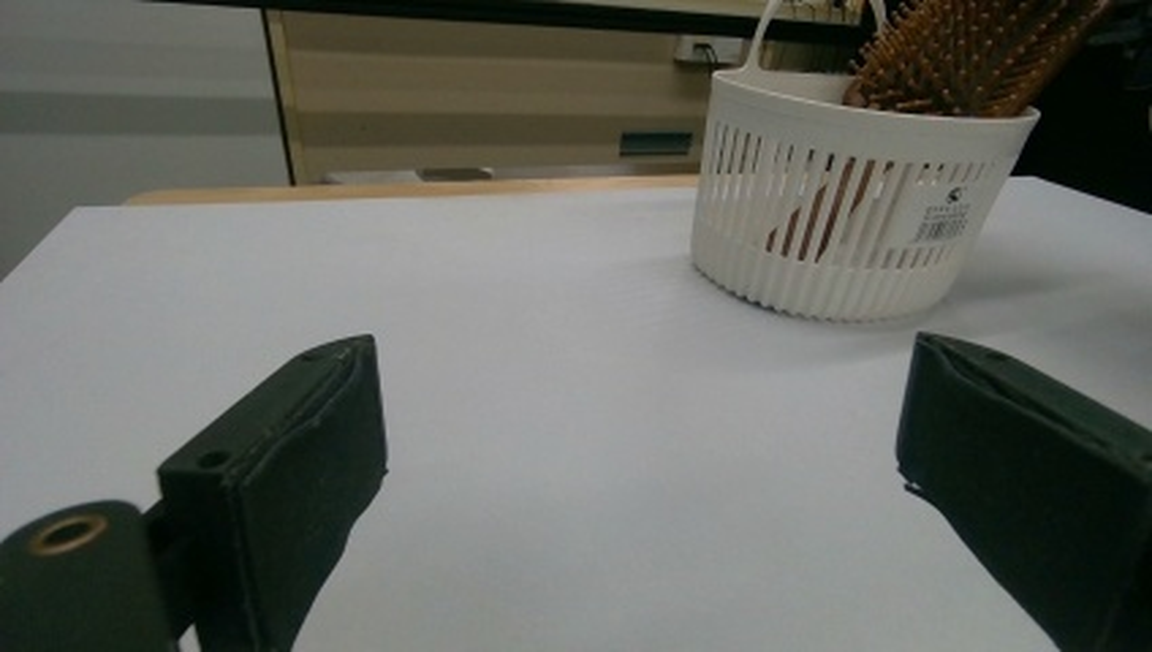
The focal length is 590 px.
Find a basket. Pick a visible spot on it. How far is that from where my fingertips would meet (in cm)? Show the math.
Where the fingertips would meet: pixel (627, 365), depth ≈ 11.4 cm
Basket: pixel (846, 196), depth ≈ 25.8 cm
Ahead = object depth - fingertip depth = 25.8 - 11.4 = 14.4 cm
Right of the fingertips ≈ 10.9 cm
Down from the fingertips ≈ -6.4 cm
Straight-line distance = sqrt(ahead^2 + right^2 + down^2) = sqrt(14.4^2 + 10.9^2 + (-6.4)^2) = 19.2 cm
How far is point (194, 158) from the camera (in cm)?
119.7
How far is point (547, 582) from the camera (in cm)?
15.6
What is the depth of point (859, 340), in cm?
28.1
